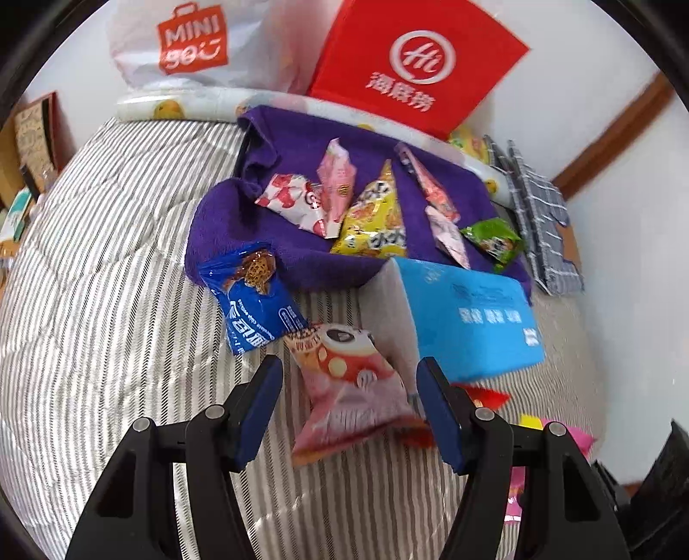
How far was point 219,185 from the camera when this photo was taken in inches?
6.00

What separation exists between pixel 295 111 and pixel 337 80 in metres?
0.09

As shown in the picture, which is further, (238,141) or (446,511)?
(238,141)

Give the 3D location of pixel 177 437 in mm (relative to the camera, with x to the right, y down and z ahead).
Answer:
(-56, 46, 63)

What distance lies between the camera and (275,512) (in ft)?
0.37

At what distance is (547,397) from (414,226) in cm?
27.7

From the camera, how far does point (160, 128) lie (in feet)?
0.68

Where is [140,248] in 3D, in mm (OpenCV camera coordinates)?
(-160, -34, 154)

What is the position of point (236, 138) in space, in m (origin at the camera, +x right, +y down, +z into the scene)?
(-0.130, -0.177, 0.246)

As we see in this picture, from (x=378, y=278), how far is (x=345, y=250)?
36 millimetres

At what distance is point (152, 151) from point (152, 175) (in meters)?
0.04

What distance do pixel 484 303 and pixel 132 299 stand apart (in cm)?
24.9

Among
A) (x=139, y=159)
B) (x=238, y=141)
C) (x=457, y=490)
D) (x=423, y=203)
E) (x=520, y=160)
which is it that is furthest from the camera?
(x=520, y=160)

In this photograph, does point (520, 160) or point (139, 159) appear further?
point (520, 160)

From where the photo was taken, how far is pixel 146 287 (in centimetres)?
14.5

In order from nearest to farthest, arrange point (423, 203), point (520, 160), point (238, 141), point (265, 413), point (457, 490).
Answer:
point (265, 413)
point (457, 490)
point (238, 141)
point (423, 203)
point (520, 160)

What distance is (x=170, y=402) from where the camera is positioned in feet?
0.40

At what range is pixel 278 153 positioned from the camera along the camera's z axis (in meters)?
0.25

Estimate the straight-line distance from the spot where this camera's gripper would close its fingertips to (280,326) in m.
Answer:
0.04

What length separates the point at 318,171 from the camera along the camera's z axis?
0.22 metres

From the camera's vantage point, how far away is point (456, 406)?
7.9 cm

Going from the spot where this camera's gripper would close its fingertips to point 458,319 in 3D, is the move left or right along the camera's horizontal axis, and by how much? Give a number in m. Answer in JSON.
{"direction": "right", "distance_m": 0.068}

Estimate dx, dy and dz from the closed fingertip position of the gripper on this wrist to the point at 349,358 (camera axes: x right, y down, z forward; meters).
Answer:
(0.000, -0.003, -0.003)

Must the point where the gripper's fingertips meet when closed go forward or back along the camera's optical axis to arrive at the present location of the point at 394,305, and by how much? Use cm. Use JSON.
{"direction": "forward", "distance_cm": 3.2}

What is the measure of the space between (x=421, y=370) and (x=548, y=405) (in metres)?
0.29

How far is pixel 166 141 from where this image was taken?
0.21 m

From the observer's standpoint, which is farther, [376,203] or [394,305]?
[376,203]
